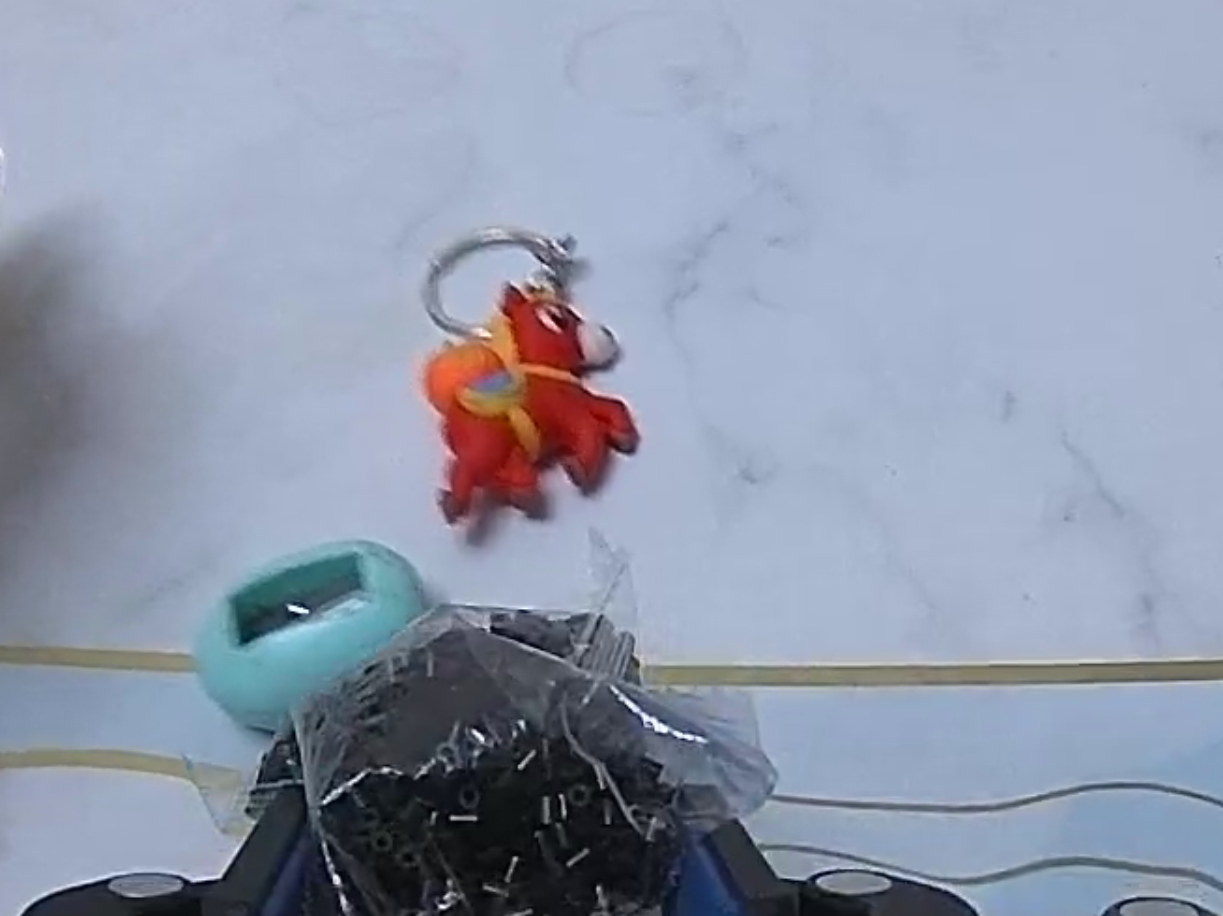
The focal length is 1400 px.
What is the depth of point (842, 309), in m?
0.273
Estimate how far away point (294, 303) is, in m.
0.305
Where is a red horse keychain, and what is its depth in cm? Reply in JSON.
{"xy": [515, 408], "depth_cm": 25.4}
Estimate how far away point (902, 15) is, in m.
0.333
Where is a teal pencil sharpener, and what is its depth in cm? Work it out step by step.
Location: (307, 619)
Edges: (209, 696), (392, 550)
Apparent span = √((392 - 209)² + (696 - 550)²) = 234 px
True span ≈ 3.9 cm
Depth = focal length × true span / apparent span = 1400 × 3.9 / 234 = 23.3 cm
